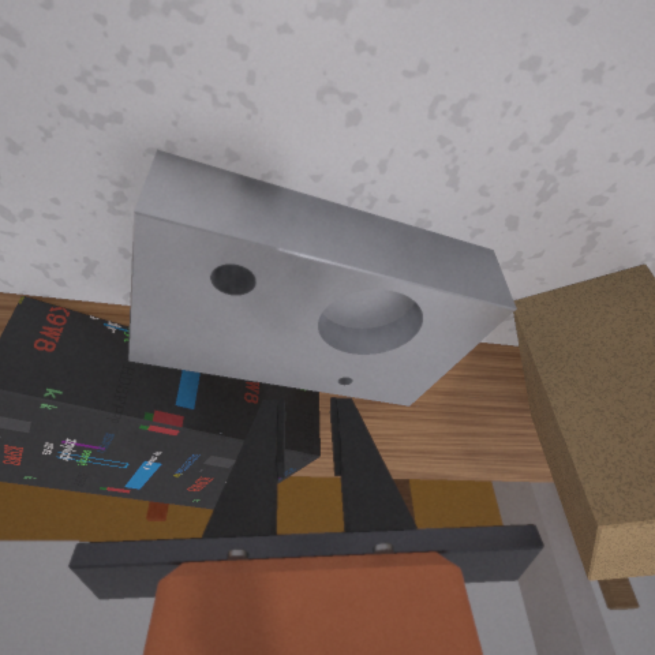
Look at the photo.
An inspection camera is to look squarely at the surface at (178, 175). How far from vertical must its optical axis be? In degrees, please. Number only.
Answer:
90
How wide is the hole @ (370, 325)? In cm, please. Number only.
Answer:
3.6
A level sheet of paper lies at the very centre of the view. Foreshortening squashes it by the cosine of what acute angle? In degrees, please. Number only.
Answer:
52
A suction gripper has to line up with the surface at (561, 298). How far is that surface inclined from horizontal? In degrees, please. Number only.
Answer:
90
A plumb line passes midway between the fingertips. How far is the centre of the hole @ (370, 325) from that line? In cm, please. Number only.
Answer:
2.7
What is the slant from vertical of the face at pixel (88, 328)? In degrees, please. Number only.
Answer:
0
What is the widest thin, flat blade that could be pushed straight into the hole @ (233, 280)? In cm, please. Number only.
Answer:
1.4
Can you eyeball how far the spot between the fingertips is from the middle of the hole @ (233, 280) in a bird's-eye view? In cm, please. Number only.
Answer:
4.4
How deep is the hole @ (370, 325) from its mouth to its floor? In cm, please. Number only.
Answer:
1.3
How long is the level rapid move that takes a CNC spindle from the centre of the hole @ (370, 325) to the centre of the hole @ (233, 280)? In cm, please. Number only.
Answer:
5.0
